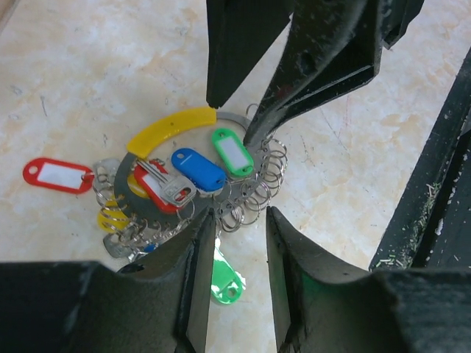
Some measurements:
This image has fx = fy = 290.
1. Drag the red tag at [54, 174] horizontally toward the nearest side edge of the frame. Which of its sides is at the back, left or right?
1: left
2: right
2
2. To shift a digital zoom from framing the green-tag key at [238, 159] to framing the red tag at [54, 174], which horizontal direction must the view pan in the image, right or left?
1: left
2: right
1
